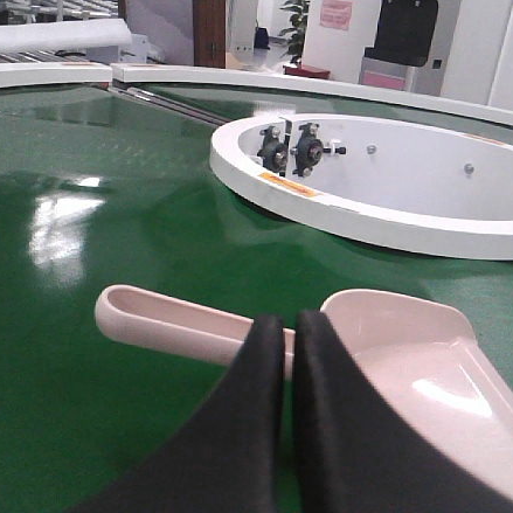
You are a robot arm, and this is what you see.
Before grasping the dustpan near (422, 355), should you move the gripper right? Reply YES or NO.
YES
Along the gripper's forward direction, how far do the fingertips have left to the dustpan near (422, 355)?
26.6 centimeters
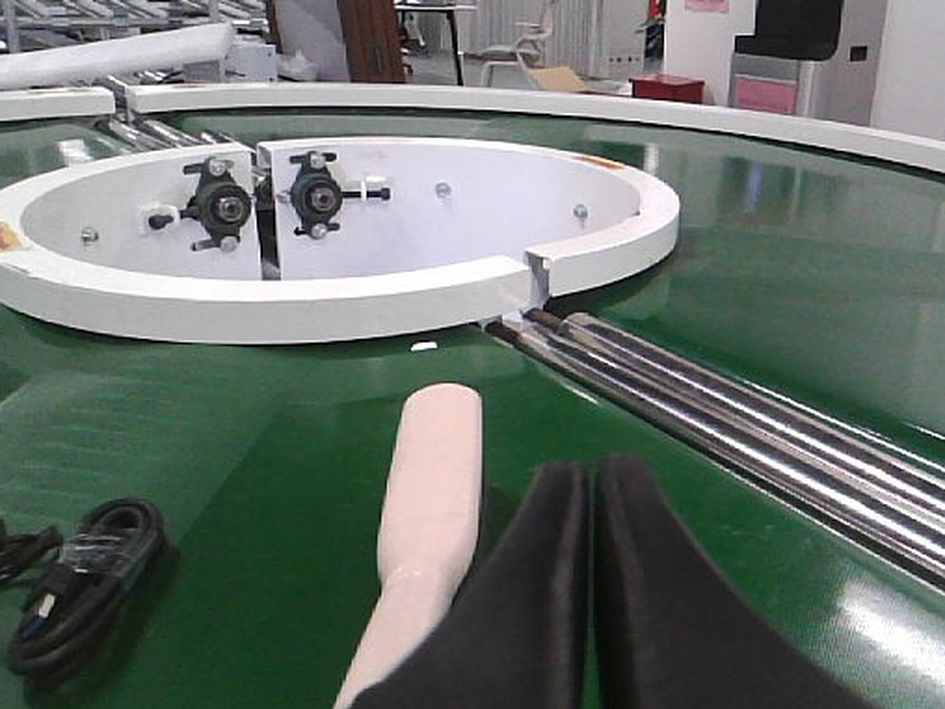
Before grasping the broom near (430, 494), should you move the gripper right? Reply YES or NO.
NO
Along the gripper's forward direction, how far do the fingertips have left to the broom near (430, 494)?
20.6 centimeters
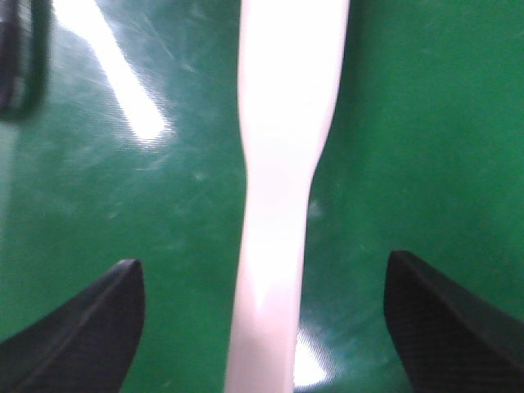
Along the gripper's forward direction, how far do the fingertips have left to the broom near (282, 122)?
4.2 centimeters
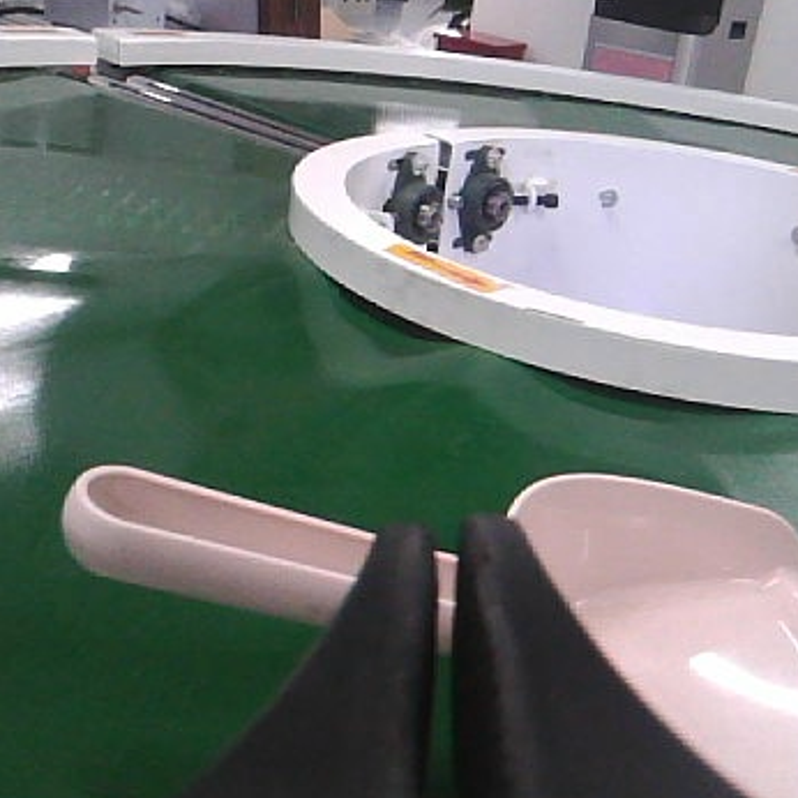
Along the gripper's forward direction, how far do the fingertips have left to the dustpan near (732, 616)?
26.1 centimeters
